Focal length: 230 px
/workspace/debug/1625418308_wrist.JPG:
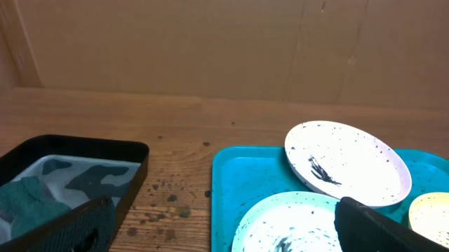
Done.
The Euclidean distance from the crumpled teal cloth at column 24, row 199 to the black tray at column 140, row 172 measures 4.8 inches.
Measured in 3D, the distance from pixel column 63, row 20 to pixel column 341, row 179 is 25.9 inches.
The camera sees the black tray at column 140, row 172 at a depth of 12.1 inches.
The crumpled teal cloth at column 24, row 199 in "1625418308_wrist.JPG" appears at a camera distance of 9.8 inches.
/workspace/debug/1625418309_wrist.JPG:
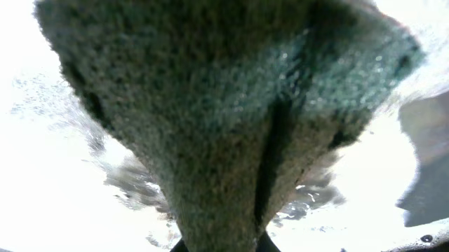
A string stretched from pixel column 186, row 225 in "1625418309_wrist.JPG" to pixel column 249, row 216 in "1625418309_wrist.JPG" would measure 0.7 inches.
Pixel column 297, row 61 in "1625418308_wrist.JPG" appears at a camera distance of 21.9 inches.
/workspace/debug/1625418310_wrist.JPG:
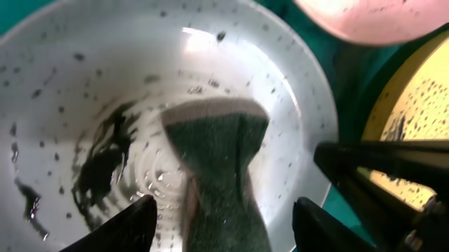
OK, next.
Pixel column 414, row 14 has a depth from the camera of 5.3 inches.
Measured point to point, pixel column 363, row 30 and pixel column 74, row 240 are 7.9 inches apart.
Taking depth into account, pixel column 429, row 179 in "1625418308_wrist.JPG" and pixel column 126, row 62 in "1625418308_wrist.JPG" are 25.6 inches apart.
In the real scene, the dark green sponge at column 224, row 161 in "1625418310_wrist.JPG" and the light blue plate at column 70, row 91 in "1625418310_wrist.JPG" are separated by 3.1 inches, point to point.
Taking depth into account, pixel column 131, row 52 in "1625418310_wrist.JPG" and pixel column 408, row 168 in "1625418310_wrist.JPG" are 5.3 inches apart.
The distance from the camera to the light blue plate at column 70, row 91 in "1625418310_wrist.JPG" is 4.0 inches.
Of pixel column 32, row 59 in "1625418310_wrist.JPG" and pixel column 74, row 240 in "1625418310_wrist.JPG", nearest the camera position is pixel column 32, row 59 in "1625418310_wrist.JPG".
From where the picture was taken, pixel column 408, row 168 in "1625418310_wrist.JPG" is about 3.9 inches away.
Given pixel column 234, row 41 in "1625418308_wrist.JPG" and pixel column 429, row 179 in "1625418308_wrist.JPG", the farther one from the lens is pixel column 234, row 41 in "1625418308_wrist.JPG".
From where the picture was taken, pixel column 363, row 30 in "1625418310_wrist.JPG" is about 5.1 inches away.
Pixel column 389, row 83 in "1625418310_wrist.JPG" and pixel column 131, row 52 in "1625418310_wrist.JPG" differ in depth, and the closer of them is pixel column 131, row 52 in "1625418310_wrist.JPG".
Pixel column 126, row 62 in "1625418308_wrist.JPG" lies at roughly 22.1 inches from the camera.
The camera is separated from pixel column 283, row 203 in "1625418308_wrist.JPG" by 11.4 inches.
